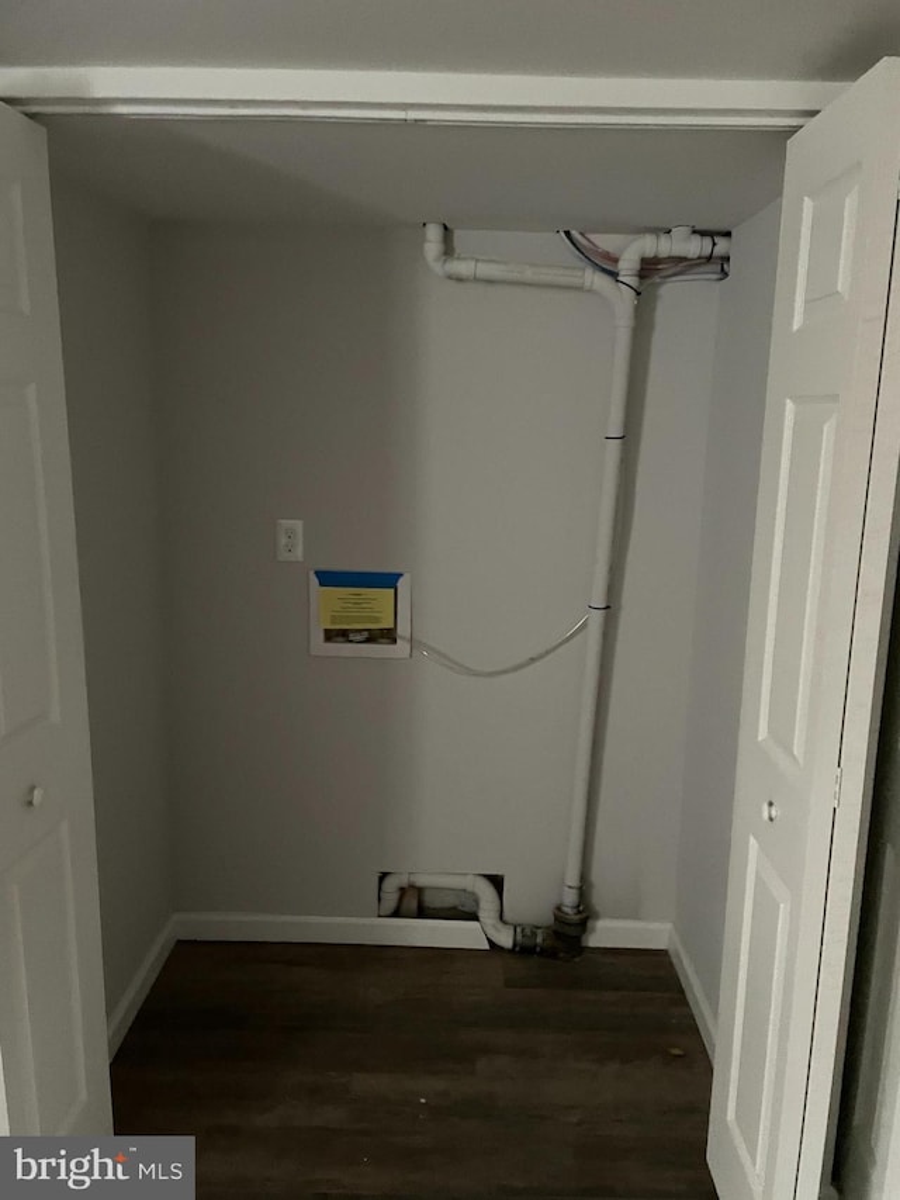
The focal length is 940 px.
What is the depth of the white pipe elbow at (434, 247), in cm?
241.8
